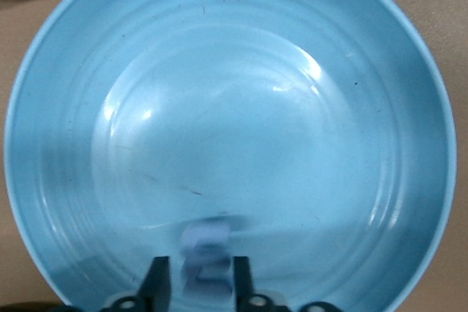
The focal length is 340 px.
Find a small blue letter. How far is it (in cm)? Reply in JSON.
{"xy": [206, 256], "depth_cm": 16.8}
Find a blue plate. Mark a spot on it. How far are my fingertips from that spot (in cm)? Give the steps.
Where the fingertips would meet: at (200, 275), depth ≈ 16.4 cm
Blue plate: at (230, 117), depth ≈ 16.7 cm
Ahead = object depth − fingertip depth = 16.7 − 16.4 = 0.3 cm
Right of the fingertips ≈ 1.4 cm
Down from the fingertips ≈ -7.7 cm
Straight-line distance = √(ahead² + right² + down²) = √(0.3² + 1.4² + (-7.7)²) = 7.8 cm
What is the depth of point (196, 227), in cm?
17.5
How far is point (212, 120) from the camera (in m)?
0.17
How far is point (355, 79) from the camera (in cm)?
15.4
